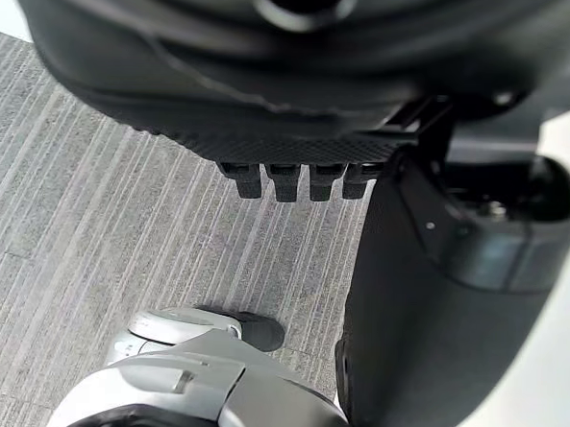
Input: What distance separates pixel column 418, row 419 from the camera?
Output: Pixel column 418, row 419 sits about 6.3 cm away.
Input: Pixel column 86, row 296 — depth?
Output: Estimated at 53.7 cm.
Input: Find the grey striped floor. Give the pixel, then the depth in centimeters.
Output: column 100, row 178, 58.4 cm
